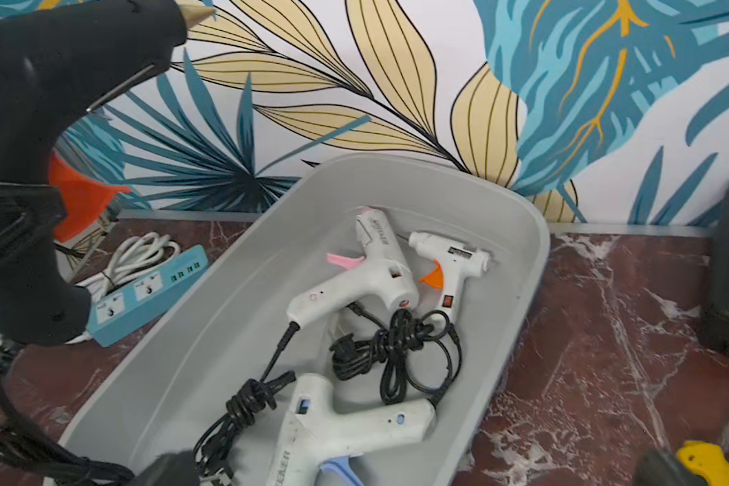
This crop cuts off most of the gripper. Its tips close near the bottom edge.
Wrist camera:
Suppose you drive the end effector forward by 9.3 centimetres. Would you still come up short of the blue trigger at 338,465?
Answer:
yep
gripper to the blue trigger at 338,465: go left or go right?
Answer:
Confirmed: left.
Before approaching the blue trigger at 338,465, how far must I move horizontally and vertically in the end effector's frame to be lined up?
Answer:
Go 6.8 centimetres left and 28.8 centimetres down.
